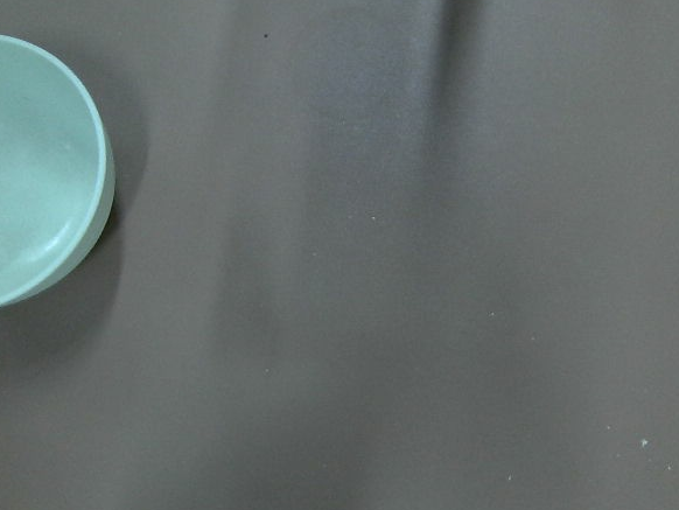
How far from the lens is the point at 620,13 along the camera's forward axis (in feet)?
1.051

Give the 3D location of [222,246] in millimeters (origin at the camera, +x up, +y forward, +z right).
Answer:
(4, 296, -65)

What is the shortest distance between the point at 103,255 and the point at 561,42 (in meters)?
0.288

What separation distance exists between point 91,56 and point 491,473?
32.2 centimetres

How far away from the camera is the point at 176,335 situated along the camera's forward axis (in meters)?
0.288

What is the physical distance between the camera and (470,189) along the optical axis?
302 millimetres

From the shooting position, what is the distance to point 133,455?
0.278 m

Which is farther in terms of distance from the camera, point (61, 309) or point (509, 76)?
point (509, 76)

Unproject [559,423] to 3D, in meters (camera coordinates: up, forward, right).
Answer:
(-0.088, 0.282, 0.115)

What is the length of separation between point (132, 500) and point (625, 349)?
270 mm

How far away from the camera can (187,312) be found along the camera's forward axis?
0.952 feet

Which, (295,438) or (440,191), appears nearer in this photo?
(295,438)

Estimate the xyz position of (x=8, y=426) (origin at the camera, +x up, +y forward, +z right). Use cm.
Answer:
(-9.1, 27.9, -17.4)

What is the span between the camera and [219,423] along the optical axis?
28.1cm

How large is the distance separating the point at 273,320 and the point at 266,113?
0.386 feet

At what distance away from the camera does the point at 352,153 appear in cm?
30.5

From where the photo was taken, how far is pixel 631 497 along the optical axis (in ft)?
0.906

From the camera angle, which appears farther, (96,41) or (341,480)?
(96,41)

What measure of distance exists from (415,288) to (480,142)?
0.298 feet

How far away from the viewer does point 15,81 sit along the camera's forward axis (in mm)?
277

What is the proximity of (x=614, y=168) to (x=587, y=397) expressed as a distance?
4.99 inches
